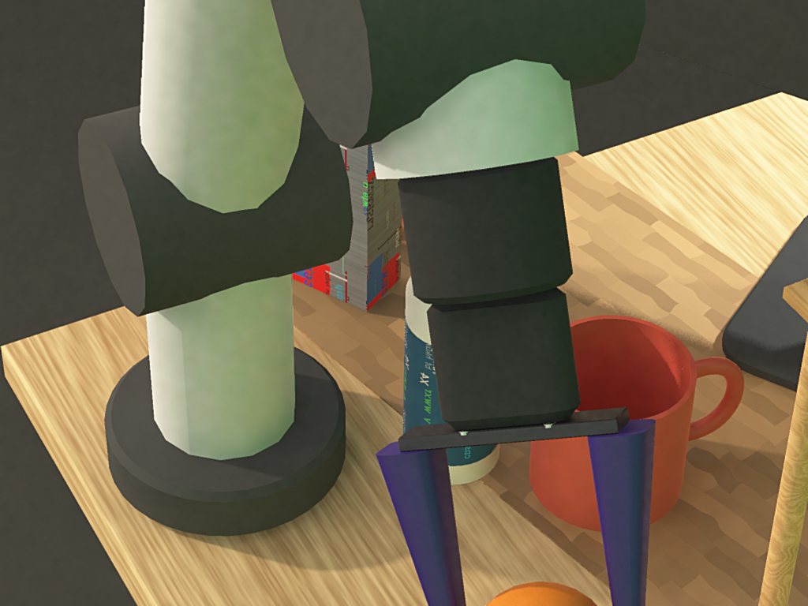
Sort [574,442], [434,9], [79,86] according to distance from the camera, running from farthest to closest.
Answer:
[79,86], [574,442], [434,9]

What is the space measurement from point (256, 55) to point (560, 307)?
234 mm

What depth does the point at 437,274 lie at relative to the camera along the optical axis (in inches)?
33.75

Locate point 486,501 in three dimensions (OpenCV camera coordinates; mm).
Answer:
(46, 111, 1275)

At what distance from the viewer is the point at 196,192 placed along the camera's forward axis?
1111 millimetres

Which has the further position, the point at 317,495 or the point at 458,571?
the point at 317,495

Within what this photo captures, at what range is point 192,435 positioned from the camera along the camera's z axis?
1239 millimetres

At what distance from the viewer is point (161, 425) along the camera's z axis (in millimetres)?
1259

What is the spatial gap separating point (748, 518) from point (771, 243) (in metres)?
0.244

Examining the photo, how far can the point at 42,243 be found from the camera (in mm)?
2548

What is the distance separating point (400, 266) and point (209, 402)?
0.744 feet

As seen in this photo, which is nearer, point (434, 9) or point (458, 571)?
point (434, 9)

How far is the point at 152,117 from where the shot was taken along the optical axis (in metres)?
1.091

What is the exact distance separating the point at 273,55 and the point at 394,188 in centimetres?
33.1

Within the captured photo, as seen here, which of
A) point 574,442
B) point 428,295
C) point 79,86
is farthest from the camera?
point 79,86

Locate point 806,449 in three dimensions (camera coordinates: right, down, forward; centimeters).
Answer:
(18.4, 6.7, 104.0)

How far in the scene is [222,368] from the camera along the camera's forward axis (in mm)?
1202

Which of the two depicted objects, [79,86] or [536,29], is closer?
[536,29]

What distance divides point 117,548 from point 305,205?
0.787 ft

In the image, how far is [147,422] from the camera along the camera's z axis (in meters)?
1.268

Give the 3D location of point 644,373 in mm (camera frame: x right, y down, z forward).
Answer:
(136, 40, 1284)

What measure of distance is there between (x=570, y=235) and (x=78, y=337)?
1.045ft

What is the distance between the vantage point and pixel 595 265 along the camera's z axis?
1.427 m
